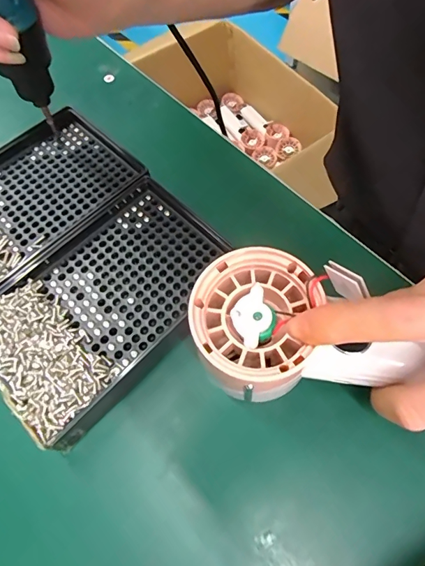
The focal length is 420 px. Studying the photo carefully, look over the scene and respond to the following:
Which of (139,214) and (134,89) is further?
(134,89)

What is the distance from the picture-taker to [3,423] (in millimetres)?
244

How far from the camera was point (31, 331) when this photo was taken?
23.4cm

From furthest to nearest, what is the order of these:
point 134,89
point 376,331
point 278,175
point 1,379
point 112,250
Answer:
point 278,175
point 134,89
point 112,250
point 1,379
point 376,331

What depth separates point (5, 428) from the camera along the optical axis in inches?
9.58

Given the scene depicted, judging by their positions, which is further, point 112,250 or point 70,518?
point 112,250

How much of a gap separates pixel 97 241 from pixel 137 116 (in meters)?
0.124

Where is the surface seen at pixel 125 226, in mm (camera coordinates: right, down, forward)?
(-54, -37, 263)

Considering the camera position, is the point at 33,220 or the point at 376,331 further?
the point at 33,220

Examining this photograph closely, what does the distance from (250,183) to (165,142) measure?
75 millimetres

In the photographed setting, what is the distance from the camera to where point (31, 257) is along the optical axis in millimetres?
249

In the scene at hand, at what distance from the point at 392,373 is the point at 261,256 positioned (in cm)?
8.2

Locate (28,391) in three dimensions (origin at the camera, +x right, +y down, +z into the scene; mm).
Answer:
(-89, 51, 218)

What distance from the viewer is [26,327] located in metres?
0.235

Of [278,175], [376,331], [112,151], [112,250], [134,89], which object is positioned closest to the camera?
[376,331]

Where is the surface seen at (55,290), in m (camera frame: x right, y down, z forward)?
(-0.089, 0.003, 0.248)

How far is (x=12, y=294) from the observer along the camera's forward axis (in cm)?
24.4

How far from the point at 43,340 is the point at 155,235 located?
0.084 meters

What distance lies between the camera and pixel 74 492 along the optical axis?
0.763 ft

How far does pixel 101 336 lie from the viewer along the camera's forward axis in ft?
0.776

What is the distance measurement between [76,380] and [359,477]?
15.0cm

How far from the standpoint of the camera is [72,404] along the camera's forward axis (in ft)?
0.710

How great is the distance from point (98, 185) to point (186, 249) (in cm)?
7.8
